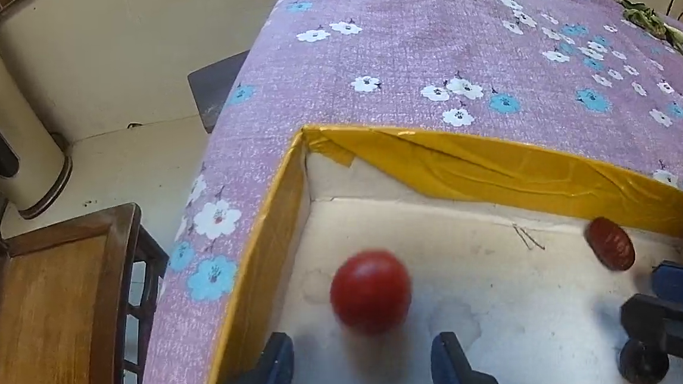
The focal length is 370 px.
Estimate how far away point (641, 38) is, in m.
0.313
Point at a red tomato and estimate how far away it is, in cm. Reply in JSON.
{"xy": [371, 292], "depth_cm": 12.0}
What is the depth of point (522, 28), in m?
0.282
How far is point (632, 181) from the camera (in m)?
0.138
